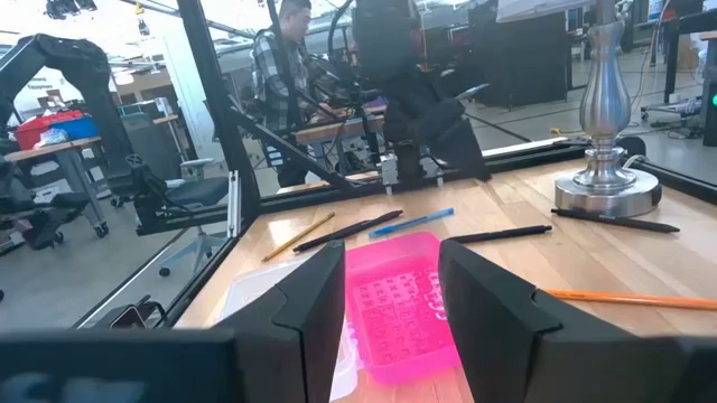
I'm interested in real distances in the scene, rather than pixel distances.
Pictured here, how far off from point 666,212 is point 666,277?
6.38 inches

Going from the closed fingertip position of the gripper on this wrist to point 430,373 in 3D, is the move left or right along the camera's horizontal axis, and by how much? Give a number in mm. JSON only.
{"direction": "right", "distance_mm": 51}

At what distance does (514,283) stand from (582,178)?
55.3 centimetres

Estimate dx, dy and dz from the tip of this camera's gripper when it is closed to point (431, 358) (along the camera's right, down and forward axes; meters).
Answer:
(0.050, 0.110, 0.185)

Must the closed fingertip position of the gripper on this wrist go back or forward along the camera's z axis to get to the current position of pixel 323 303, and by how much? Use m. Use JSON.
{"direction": "back", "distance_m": 0.037}

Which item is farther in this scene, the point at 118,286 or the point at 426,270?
the point at 118,286

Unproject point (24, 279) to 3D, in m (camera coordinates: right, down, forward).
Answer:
(-2.984, 0.705, 3.211)

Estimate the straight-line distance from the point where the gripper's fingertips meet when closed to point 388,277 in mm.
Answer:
354

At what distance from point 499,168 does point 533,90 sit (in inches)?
182.86

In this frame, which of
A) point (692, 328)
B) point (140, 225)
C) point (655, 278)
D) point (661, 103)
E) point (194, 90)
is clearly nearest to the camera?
point (692, 328)

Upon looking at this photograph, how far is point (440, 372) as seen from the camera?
1.002 feet

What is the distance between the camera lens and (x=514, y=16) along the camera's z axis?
1.641 ft

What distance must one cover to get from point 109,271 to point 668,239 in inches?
141.49

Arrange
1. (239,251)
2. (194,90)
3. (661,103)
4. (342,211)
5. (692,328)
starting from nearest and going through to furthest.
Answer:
1. (692,328)
2. (239,251)
3. (342,211)
4. (661,103)
5. (194,90)

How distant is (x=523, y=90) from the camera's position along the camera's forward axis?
4.710 meters

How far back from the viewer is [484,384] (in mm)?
76

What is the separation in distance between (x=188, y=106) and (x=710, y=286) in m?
4.905

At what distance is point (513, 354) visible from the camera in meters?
0.064

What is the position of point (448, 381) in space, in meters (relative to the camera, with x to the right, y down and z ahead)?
(0.075, 0.149, 0.297)

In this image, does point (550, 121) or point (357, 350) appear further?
point (550, 121)

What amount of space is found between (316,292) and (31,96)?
5365 millimetres

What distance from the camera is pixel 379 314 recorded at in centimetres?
39.1

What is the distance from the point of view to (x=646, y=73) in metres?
4.013

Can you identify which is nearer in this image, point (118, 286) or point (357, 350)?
point (357, 350)

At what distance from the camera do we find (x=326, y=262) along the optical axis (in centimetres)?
8.7

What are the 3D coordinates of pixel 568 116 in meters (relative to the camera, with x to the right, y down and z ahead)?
(2.379, -0.944, 4.058)

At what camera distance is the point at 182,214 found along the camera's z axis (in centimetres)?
82.5
